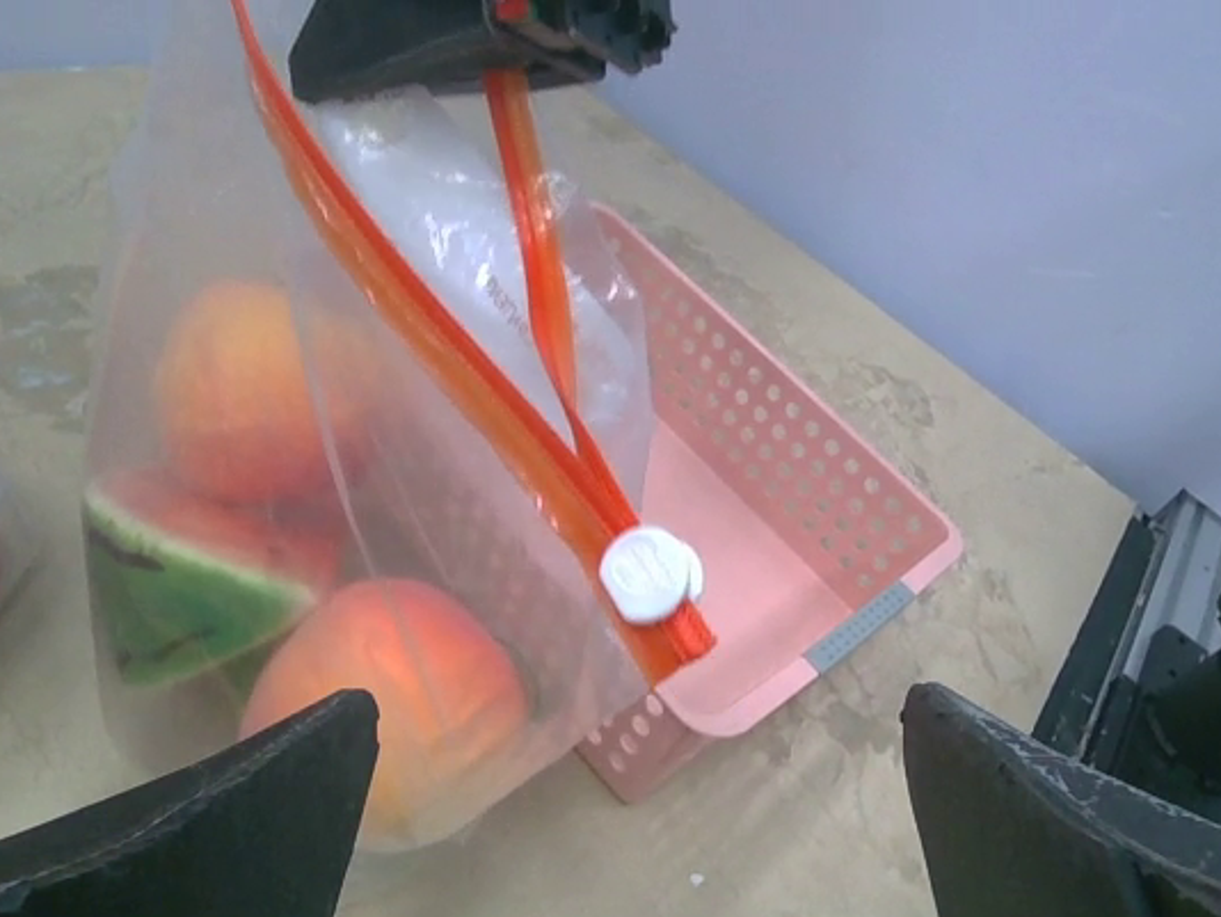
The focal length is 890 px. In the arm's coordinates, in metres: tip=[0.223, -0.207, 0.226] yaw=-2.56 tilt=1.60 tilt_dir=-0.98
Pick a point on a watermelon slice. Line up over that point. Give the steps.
Watermelon slice: pixel (200, 581)
Spot straight below the gripper: (636, 706)
Gap right in the image ≈ -0.100 m
Gap up in the image ≈ 0.087 m
Image right, in the arm's axes = (cos(yaw), sin(yaw)) = (cos(-2.56), sin(-2.56)) = (-0.836, -0.549)
Image up, in the arm's axes = (-sin(yaw), cos(yaw)) = (0.549, -0.836)
Move = gap right × image right + gap up × image up = -0.100 × (-0.836, -0.549) + 0.087 × (0.549, -0.836) = (0.131, -0.018) m
Target = tip + move = (0.223, -0.207) + (0.131, -0.018) = (0.354, -0.225) m
Length of the move = √(0.131² + (-0.018)²) = 0.132 m
Lined up to begin with (within 0.02 m)? 0.132 ≥ 0.02, so no
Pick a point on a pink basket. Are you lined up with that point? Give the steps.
Pink basket: pixel (819, 543)
Spot straight below the gripper: (636, 706)
Gap right in the image ≈ 0.160 m
Gap up in the image ≈ 0.266 m
Image right, in the arm's axes = (cos(yaw), sin(yaw)) = (cos(-2.56), sin(-2.56)) = (-0.836, -0.549)
Image up, in the arm's axes = (-sin(yaw), cos(yaw)) = (0.549, -0.836)
Move = gap right × image right + gap up × image up = 0.160 × (-0.836, -0.549) + 0.266 × (0.549, -0.836) = (0.012, -0.310) m
Target = tip + move = (0.223, -0.207) + (0.012, -0.310) = (0.235, -0.517) m
Length of the move = √(0.012² + (-0.310)²) = 0.310 m
Lined up (within 0.02 m)? 0.310 ≥ 0.02, so no
